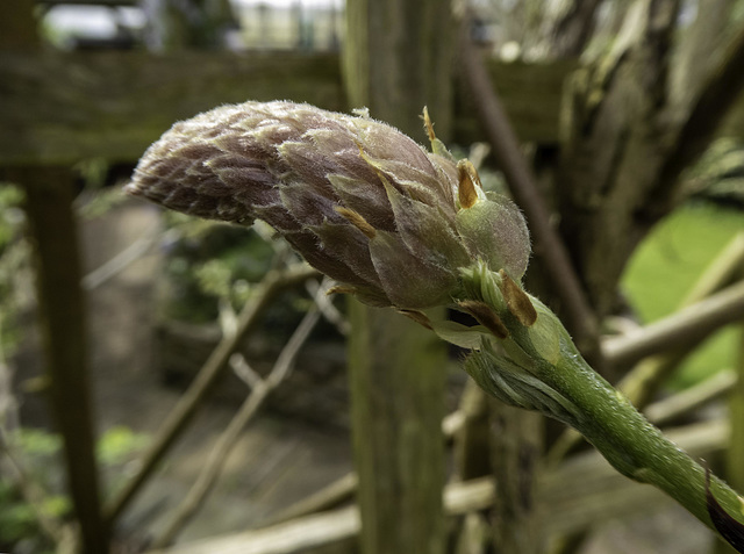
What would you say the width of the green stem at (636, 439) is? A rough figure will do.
7 mm
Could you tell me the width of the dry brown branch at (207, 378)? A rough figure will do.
7 mm
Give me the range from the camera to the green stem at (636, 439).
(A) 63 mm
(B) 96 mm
(B) 96 mm
